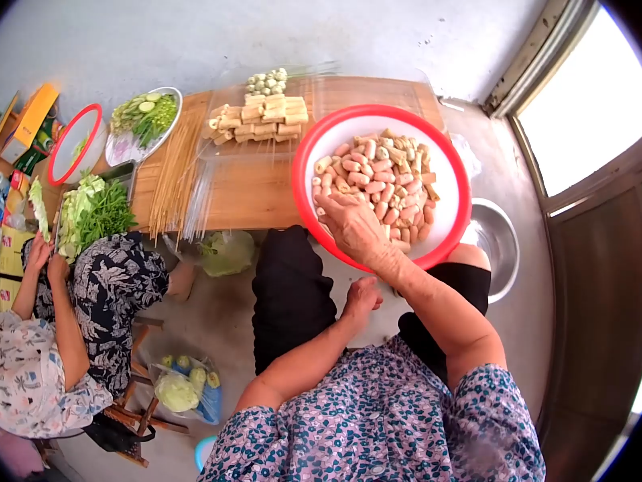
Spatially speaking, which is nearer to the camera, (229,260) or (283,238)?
(283,238)

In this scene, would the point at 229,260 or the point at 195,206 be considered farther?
the point at 229,260

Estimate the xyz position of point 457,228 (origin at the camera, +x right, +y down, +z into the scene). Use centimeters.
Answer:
(27.5, -2.5, 44.0)

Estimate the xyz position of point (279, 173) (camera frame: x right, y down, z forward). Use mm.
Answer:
(-102, -166, 591)

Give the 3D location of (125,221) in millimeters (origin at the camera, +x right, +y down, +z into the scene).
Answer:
(-519, -51, 503)

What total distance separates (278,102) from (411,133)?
331 mm

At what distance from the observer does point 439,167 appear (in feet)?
1.74

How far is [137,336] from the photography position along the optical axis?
0.77 meters

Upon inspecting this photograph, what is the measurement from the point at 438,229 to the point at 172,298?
0.94 m

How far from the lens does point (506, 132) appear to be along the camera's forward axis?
980mm

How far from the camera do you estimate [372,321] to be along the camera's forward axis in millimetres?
844

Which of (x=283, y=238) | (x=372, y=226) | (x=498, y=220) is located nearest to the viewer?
(x=372, y=226)

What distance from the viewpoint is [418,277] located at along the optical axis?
1.046 ft

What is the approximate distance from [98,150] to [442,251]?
1.11 meters

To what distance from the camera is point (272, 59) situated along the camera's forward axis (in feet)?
2.56

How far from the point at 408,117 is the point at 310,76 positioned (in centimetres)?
32.8

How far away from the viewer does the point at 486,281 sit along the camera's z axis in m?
0.37

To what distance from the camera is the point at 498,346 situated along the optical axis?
24.0cm

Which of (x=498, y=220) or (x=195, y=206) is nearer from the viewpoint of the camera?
(x=195, y=206)

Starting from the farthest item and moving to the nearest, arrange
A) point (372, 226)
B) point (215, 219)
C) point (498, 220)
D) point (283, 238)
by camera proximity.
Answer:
1. point (498, 220)
2. point (215, 219)
3. point (283, 238)
4. point (372, 226)

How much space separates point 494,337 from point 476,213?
0.66 metres

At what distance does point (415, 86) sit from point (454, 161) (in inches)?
14.60

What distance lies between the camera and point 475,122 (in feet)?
3.23
